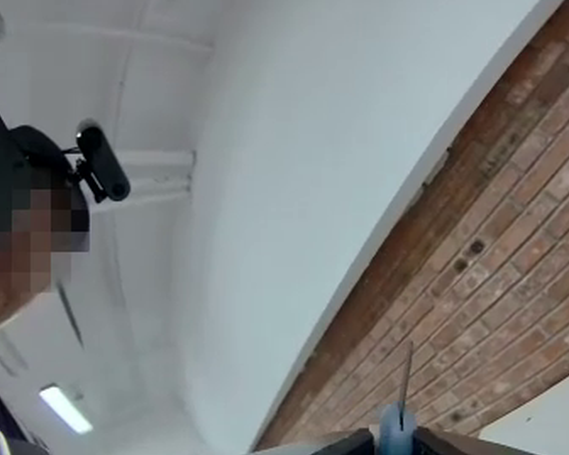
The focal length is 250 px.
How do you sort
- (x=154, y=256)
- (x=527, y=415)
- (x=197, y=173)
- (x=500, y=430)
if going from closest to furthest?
(x=527, y=415), (x=500, y=430), (x=197, y=173), (x=154, y=256)

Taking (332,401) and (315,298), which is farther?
(332,401)

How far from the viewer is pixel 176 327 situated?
2.586 m

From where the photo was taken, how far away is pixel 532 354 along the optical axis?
1.236 ft

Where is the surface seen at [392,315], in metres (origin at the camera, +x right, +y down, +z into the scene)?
(0.341, 0.281, 0.750)

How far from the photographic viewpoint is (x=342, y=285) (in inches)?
30.51

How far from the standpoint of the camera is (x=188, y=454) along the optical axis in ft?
10.052

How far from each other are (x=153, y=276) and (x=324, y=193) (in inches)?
85.17

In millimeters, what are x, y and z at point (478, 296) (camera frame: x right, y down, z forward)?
(498, 160, 521)

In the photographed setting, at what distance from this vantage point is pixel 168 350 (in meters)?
3.133

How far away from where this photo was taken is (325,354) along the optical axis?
3.363ft

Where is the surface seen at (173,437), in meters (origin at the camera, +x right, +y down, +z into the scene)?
(-2.006, 2.941, 3.253)

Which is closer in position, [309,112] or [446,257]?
[446,257]

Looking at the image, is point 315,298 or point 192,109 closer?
point 315,298

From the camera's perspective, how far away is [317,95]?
84.5 cm

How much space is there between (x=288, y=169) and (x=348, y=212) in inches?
12.57

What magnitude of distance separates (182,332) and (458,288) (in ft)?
8.361

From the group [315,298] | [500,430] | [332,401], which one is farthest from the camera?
[332,401]

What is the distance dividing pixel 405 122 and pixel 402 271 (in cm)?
42.7

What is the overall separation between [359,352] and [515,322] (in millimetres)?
592

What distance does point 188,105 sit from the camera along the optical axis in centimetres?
182.1

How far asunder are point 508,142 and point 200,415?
3.716m

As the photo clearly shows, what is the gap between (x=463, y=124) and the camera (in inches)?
21.07
